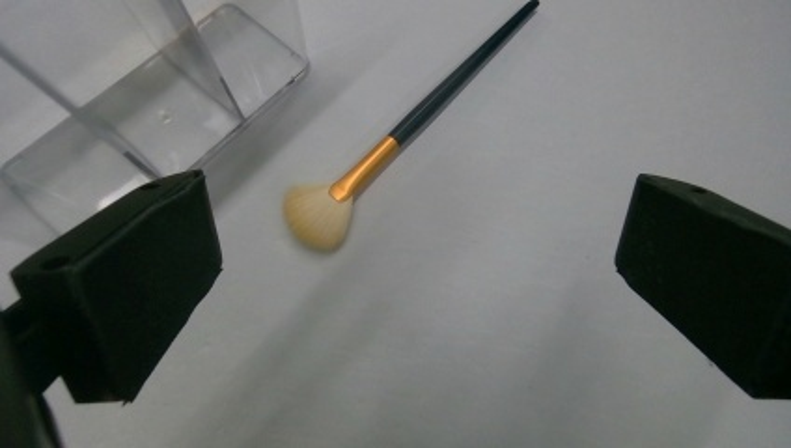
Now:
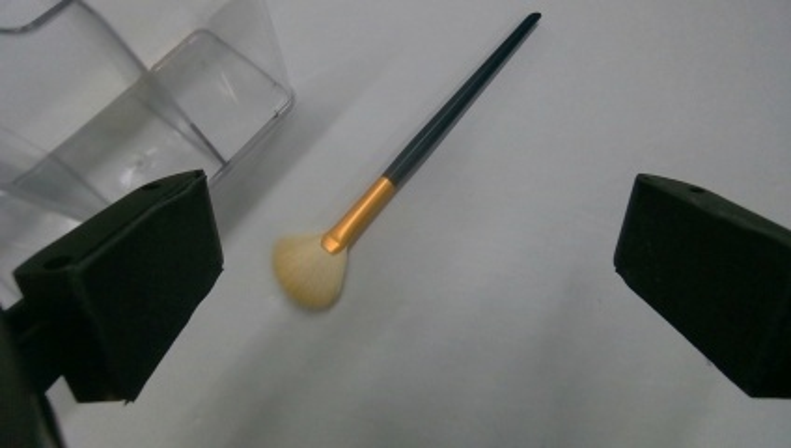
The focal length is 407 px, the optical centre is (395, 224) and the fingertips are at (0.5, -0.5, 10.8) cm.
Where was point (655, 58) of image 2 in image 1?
[648, 47]
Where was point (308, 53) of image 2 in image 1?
[325, 28]
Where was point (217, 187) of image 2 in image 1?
[234, 142]
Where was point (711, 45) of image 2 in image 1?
[703, 39]
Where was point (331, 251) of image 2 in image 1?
[338, 199]
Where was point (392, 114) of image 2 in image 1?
[399, 84]
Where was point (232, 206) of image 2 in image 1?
[249, 158]
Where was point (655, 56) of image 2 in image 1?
[648, 46]
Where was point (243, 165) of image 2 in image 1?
[260, 123]
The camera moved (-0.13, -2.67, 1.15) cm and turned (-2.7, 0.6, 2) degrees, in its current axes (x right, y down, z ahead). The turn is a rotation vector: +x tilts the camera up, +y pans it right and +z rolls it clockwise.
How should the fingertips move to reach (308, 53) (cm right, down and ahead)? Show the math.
In image 1: (325, 28)
Lens distortion: small
Corrected for the turn = (325, 28) rotated by (2.7, -0.6, -2) degrees = (312, 6)
Shift in y = 6 - 53 = -47 px
Pixels from centre = 6 - 224 = -218 px
Depth = (focal length × move down - pixels from centre × move ahead) / shift = (407 × (-2.67) - (-218) × 1.15) / (-47) = (-1086.69 - (-250.7)) / (-47) = -835.99 / (-47) = 17.8 cm
Right of the camera = (x - centre x) × depth / focal length = (308 - 395) × 17.8 / 407 = -3.8 cm
Down from the camera = (y - centre y) × depth / focal length = (53 - 224) × 17.8 / 407 = -7.5 cm
From the fingertips = (right, down, depth) - fingertips = (-3.8, -7.5, 17.8) - (0.5, -0.5, 10.8) = (-4.3, -7.0, 7.0) cm
Between the fingers? no
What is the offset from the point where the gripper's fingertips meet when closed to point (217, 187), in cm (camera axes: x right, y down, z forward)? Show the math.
In image 1: (234, 142)
Lens distortion: small
Corrected for the turn = (234, 142) rotated by (2.7, -0.6, -2) degrees = (224, 127)
Shift in y = 127 - 187 = -60 px
Pixels from centre = 127 - 224 = -97 px
Depth = (focal length × move down - pixels from centre × move ahead) / shift = (407 × (-2.67) - (-97) × 1.15) / (-60) = (-1086.69 - (-111.55)) / (-60) = -975.14 / (-60) = 16.3 cm
Right of the camera = (x - centre x) × depth / focal length = (217 - 395) × 16.3 / 407 = -7.1 cm
Down from the camera = (y - centre y) × depth / focal length = (187 - 224) × 16.3 / 407 = -1.5 cm
From the fingertips = (right, down, depth) - fingertips = (-7.1, -1.5, 16.3) - (0.5, -0.5, 10.8) = (-7.6, -1.0, 5.5) cm
Between the fingers? no
